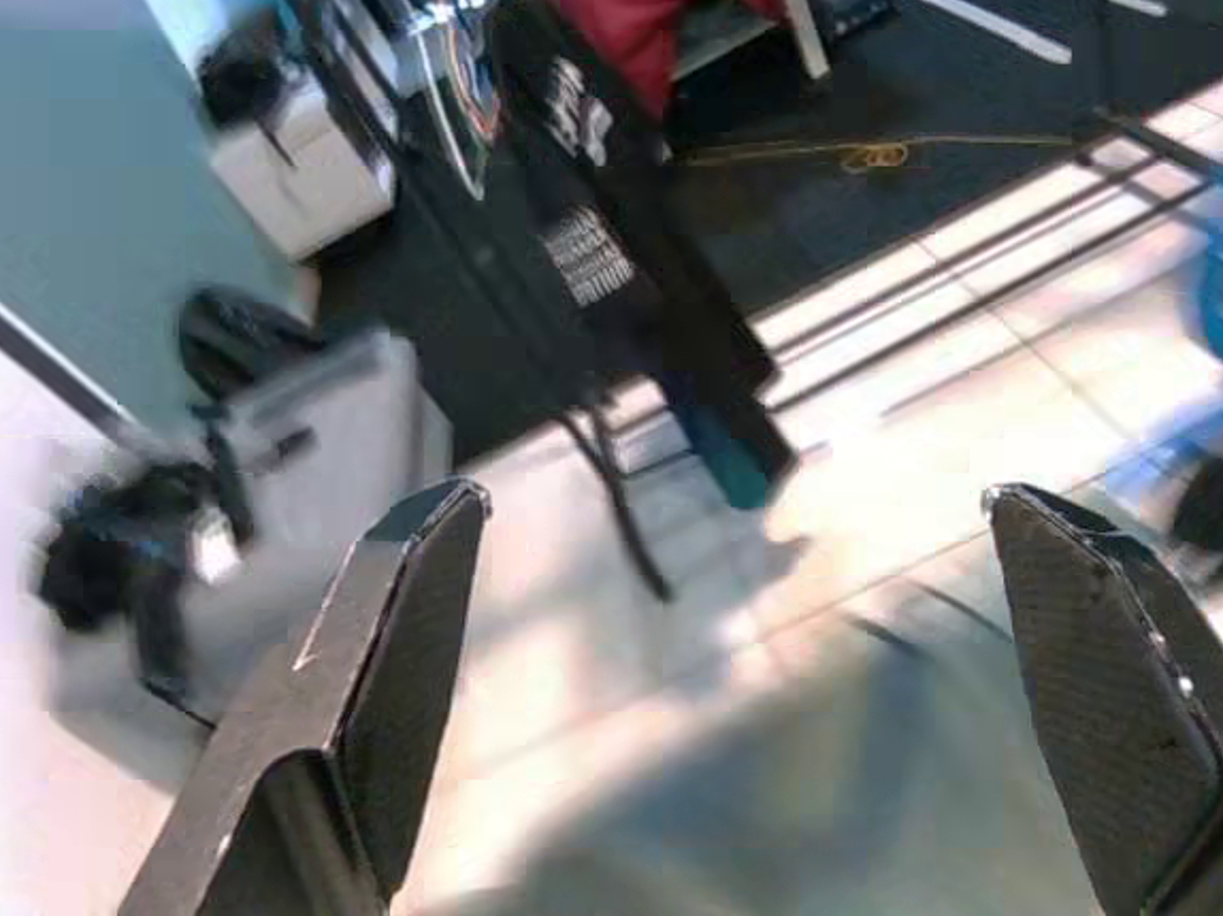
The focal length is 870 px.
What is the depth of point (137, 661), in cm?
100.1
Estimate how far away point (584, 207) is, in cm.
86.4
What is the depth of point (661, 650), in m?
1.117
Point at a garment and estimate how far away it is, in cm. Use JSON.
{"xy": [646, 292], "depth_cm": 89.6}
